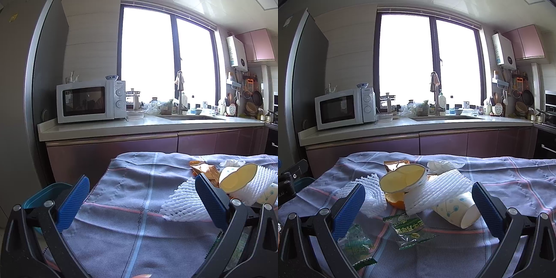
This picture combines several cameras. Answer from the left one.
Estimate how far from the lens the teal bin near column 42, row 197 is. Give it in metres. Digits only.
0.32
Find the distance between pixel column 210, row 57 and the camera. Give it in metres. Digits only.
1.45
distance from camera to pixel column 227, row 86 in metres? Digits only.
1.44
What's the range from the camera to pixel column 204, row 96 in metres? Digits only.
1.57
